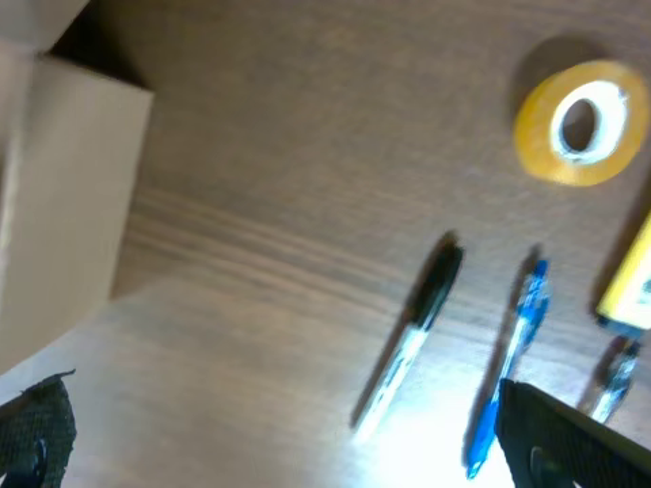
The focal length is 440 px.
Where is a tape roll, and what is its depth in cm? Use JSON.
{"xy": [598, 82], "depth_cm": 20.2}
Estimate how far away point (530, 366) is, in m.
0.257
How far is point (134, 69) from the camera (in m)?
0.246
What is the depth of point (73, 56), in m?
0.249
